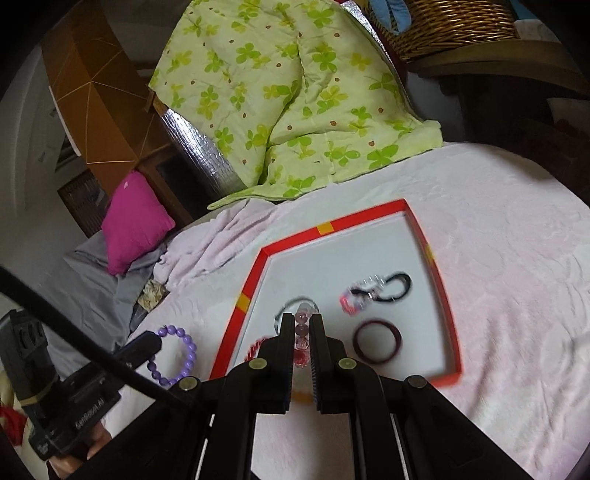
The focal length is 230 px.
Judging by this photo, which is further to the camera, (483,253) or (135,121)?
(135,121)

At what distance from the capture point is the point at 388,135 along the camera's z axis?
57.7 centimetres

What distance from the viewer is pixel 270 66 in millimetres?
585

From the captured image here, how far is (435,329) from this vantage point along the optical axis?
0.181 metres

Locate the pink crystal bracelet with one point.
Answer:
[301,340]

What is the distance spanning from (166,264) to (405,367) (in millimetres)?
758

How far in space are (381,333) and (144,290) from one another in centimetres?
77.0

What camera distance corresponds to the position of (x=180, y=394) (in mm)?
60

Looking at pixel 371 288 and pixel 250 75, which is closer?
pixel 371 288

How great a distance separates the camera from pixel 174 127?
0.837m

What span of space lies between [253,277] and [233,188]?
772mm

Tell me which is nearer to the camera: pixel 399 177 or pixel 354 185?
pixel 399 177

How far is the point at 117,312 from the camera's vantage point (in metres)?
0.623

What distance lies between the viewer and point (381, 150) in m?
0.522

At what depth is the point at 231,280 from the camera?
0.467 metres

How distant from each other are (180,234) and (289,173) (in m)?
0.455

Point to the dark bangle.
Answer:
(377, 342)

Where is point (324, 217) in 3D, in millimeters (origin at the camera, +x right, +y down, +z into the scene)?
(52, -89, 461)

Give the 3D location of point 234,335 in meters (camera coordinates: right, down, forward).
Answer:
(-0.091, 0.106, 0.299)
